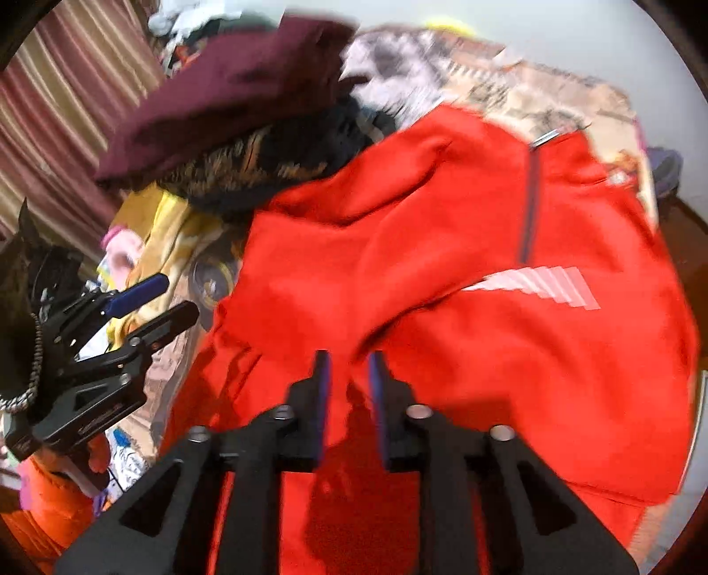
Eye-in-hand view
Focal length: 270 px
**Which sits in front relative to the camera, pixel (317, 275) or pixel (128, 342)?**
Pixel (128, 342)

**Which sits in front relative to the camera, pixel (367, 108) or pixel (171, 227)?**
Pixel (367, 108)

**Which sits in front relative to the camera, pixel (415, 438) or pixel (234, 156)?**
Pixel (415, 438)

**Can you measure pixel (367, 108) to pixel (415, 438)?**
Around 16.2 inches

**I want to know how far pixel (275, 427) is from the camera.**
Around 2.9 inches

